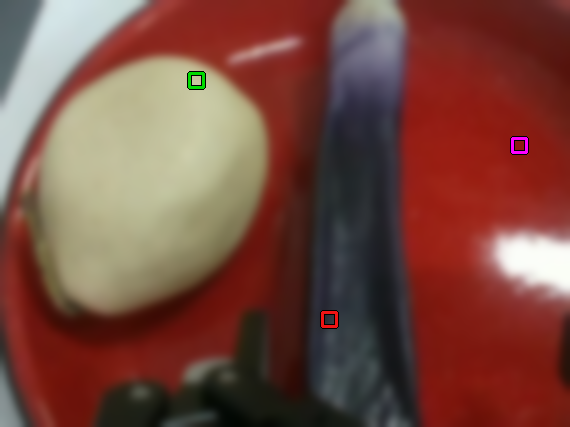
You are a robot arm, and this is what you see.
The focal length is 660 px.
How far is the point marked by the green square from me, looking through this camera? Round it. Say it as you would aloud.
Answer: nine inches
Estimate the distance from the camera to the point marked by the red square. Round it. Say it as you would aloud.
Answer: eight inches
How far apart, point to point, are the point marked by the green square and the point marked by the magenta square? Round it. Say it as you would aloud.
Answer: five inches
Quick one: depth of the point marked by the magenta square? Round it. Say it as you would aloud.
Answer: ten inches
